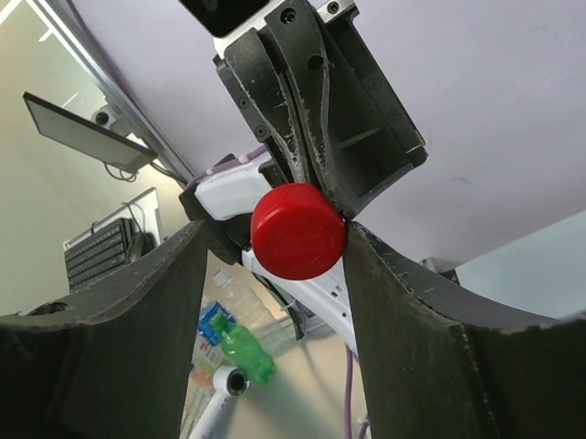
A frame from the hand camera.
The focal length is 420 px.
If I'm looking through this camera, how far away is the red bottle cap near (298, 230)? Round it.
13 centimeters

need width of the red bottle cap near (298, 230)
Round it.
3 centimeters

